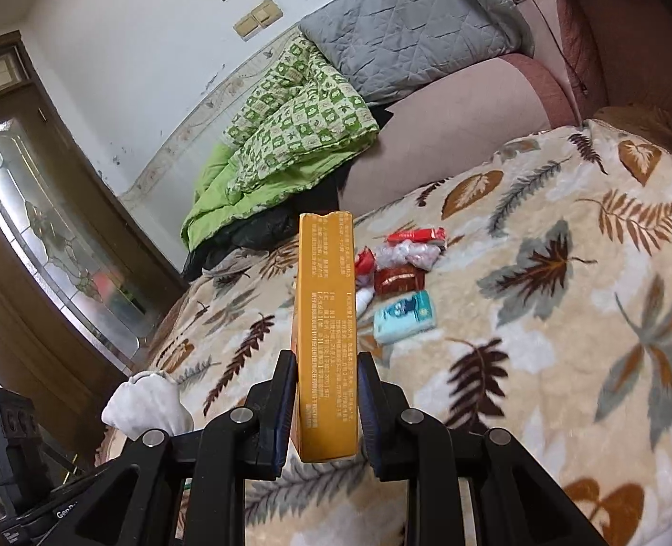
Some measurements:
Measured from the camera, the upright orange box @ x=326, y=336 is 4.2 inches away.
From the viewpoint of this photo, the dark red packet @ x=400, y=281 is 15.3 inches away.
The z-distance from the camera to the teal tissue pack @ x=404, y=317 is 13.2 inches.
